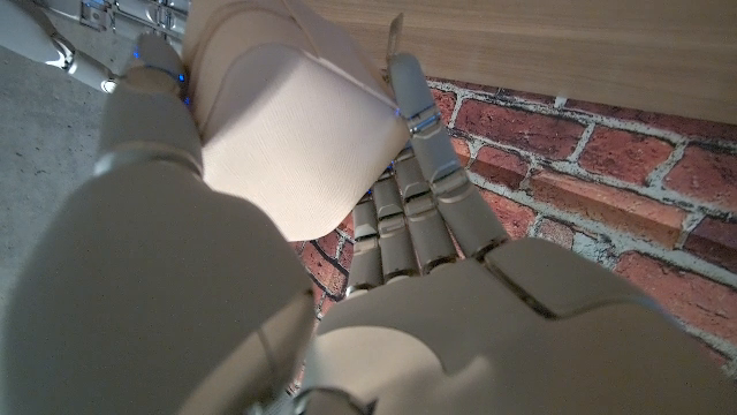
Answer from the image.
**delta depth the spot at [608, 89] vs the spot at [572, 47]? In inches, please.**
around 2.2 in

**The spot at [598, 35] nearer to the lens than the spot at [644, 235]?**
yes

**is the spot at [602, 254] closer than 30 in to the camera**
yes

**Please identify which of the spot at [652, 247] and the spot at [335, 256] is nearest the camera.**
the spot at [652, 247]

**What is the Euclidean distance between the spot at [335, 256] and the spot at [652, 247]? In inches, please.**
around 21.1 in

